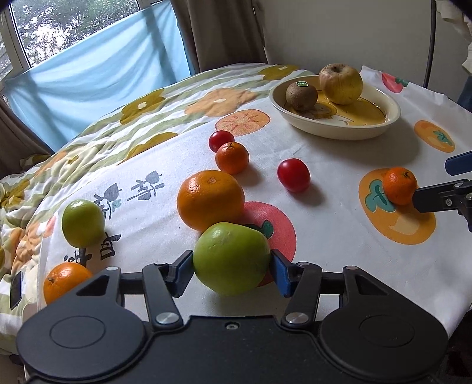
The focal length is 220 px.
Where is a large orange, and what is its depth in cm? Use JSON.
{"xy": [209, 199], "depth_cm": 17.0}
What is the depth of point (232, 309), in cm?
15.0
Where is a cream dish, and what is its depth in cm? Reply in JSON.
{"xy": [333, 133], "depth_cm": 22.6}
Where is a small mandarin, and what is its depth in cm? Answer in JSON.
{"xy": [400, 189], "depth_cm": 15.8}
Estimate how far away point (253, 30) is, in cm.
113.0
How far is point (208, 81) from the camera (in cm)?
100.1
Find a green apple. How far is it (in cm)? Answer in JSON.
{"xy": [232, 258], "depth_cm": 12.1}
